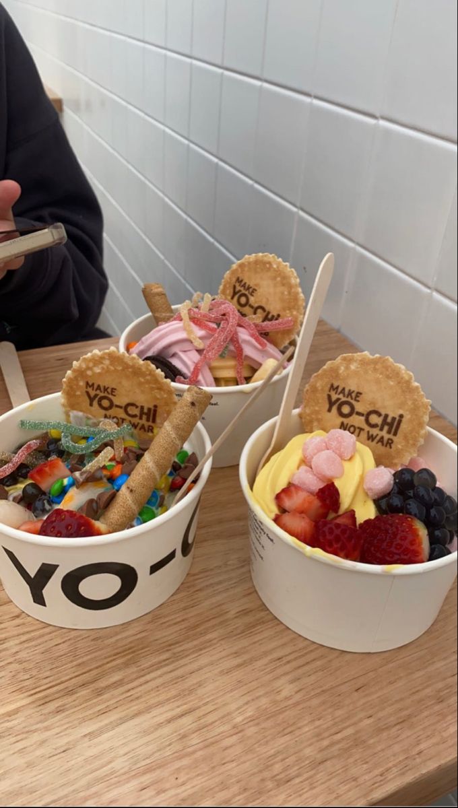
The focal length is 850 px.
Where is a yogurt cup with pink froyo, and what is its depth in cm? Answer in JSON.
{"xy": [225, 344], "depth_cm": 56.7}
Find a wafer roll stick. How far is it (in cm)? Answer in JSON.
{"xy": [157, 460], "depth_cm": 45.8}
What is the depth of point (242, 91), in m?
0.78
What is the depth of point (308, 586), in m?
0.44
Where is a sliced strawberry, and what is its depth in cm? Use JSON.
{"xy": [394, 540], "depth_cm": 43.2}
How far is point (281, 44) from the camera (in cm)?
70.5
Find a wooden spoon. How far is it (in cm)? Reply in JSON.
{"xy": [300, 356], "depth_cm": 47.8}
